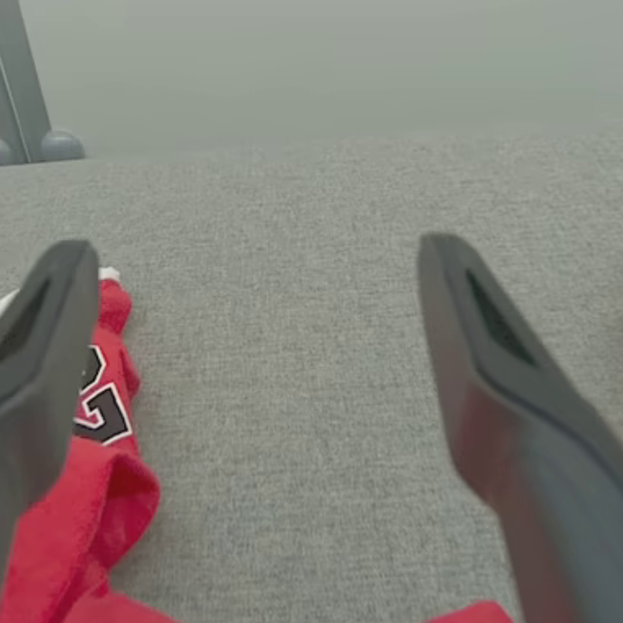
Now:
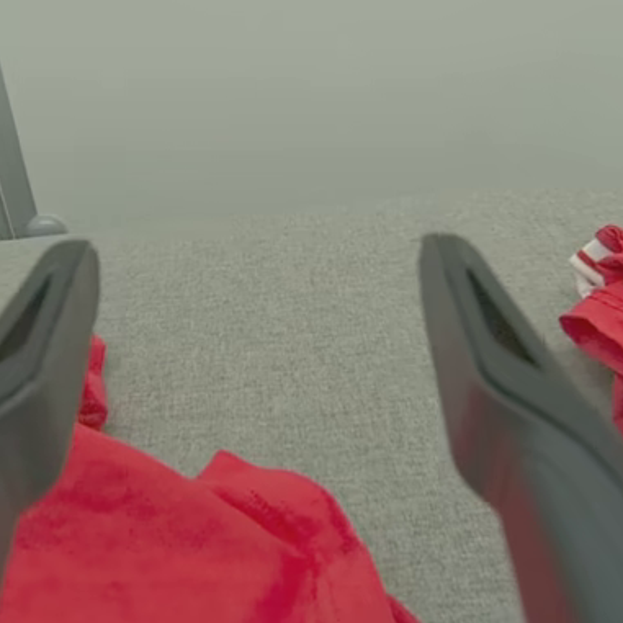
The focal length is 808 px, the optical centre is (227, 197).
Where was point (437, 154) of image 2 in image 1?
[476, 74]
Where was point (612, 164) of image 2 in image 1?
out of view
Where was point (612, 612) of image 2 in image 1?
on the gripper
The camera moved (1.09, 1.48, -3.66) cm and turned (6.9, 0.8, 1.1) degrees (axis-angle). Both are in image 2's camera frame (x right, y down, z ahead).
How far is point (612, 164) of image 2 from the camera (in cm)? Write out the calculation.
In image 1: out of view, so can't triangulate
Depth ≈ 76.6 cm
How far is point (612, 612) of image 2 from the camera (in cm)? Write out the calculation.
In image 1: it moves with the camera, so can't triangulate
Depth ≈ 6.1 cm
